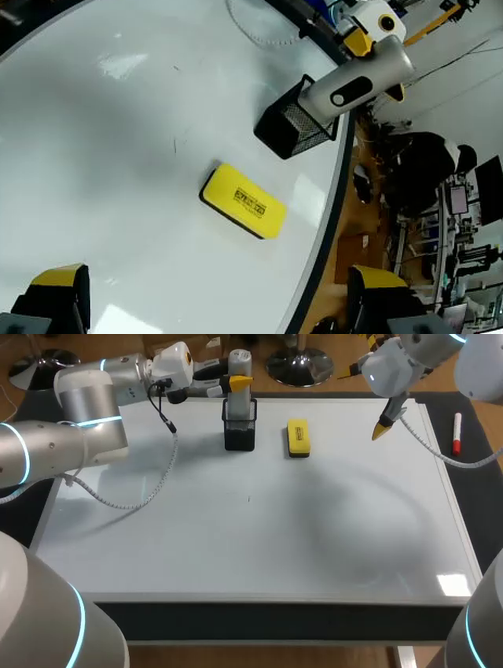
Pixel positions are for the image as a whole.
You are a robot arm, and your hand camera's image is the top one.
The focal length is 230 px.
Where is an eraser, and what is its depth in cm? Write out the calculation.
Position in the image: (242, 201)
Edges: (233, 222), (257, 185)
Apparent size = √((257 − 233)² + (222 − 185)²) = 44 px
True size ≈ 5.5 cm
Depth = focal length × true size / apparent size = 230 × 5.5 / 44 = 28.8 cm
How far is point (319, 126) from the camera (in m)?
0.263
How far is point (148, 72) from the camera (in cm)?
29.2
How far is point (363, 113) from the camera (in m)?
2.125
